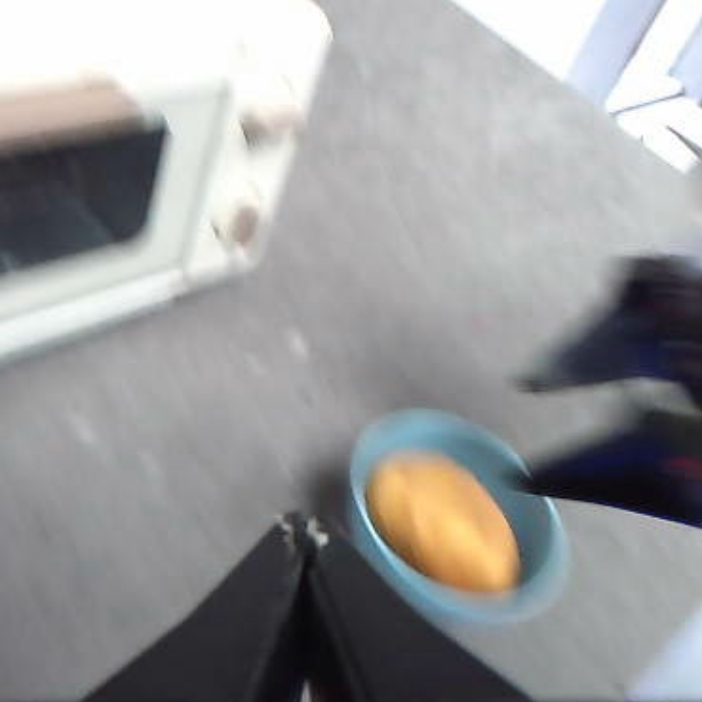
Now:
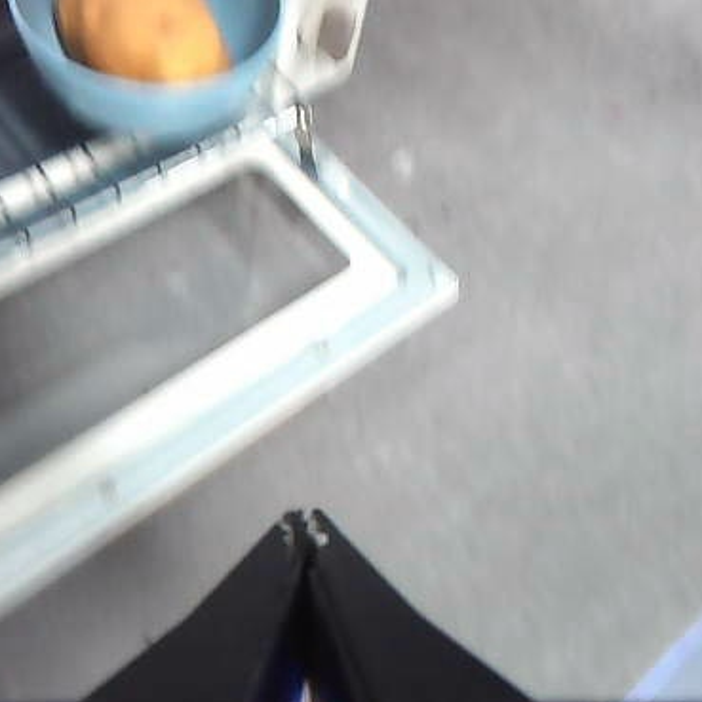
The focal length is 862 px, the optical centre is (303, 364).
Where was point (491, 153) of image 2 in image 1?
[371, 345]
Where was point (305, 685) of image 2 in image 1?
on the gripper
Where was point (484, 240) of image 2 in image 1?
[364, 417]
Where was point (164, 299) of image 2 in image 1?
[65, 445]
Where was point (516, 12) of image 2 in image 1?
[393, 237]
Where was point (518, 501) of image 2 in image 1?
hidden
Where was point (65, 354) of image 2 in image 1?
out of view
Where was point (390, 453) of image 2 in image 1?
hidden
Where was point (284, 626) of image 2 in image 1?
on the gripper
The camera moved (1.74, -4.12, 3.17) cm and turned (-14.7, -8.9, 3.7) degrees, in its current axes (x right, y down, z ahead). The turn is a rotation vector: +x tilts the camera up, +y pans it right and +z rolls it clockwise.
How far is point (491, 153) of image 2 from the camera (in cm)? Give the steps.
Same point in image 1: (371, 345)
Lens distortion: small
Without the rotation = (371, 345) rotated by (14.7, 8.9, -3.7) degrees = (506, 104)
Shift in y = 104 − 153 = -49 px
Pixels from centre = 104 − 364 = -260 px
Depth = (focal length × move down − pixels from centre × move ahead) ÷ shift = (862 × (-4.12) − (-260) × 3.17) ÷ (-49) = (-3551.44 − (-824.2)) ÷ (-49) = -2727.24 ÷ (-49) = 55.7 cm
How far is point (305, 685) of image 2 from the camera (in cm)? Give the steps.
Same point in image 1: it moves with the camera, so can't triangulate
Depth ≈ 11.7 cm
